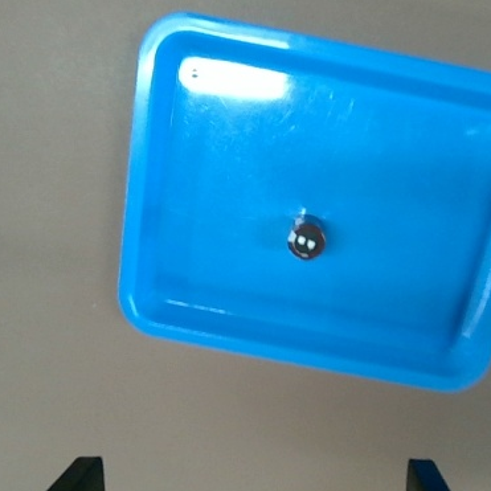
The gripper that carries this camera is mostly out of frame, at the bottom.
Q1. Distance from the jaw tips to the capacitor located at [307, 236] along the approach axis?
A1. Approximately 25.3 centimeters.

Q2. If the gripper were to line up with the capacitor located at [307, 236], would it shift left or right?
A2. Right.

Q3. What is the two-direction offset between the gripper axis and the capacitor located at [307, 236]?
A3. Right 2.6 centimeters, up 8.6 centimeters.

